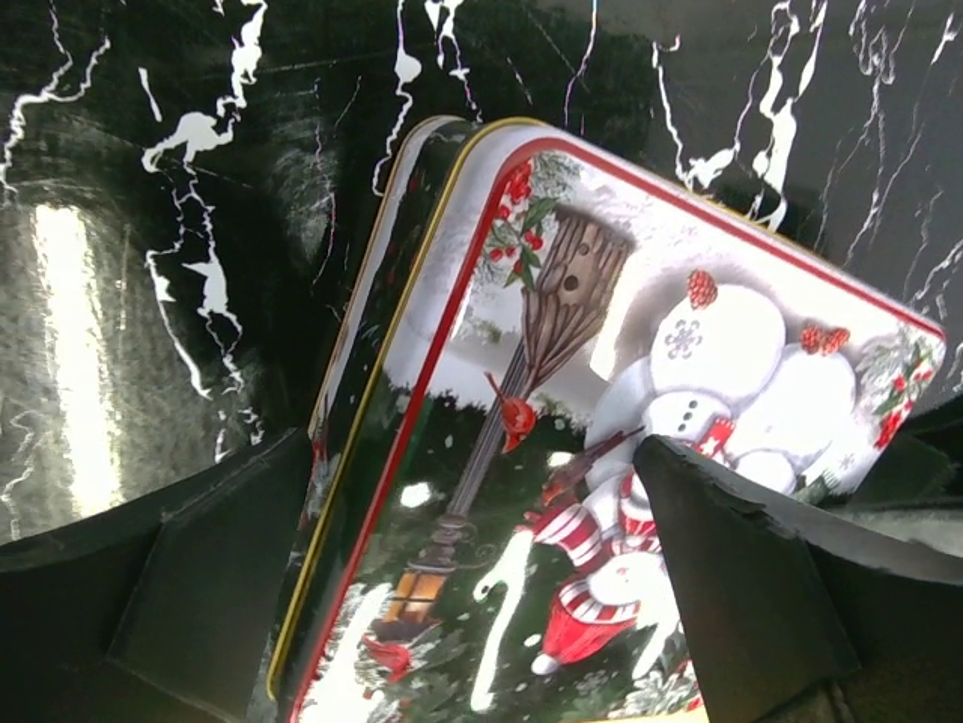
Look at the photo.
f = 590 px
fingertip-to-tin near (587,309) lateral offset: Right: 2.5 cm.
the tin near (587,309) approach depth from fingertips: 1.1 cm.
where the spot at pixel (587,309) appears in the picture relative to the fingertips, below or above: Above.
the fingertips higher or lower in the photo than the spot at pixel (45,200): Lower.
